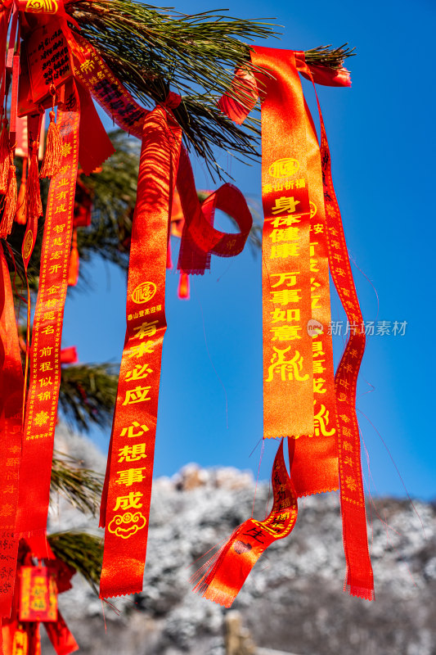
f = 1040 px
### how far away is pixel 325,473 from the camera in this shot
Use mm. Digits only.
1196

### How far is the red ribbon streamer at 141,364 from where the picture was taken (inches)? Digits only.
48.7

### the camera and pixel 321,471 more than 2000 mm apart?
No

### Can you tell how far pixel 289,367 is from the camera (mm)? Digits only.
1193

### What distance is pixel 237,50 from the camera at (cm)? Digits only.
138.9

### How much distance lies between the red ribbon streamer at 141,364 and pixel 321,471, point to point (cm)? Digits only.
24.7

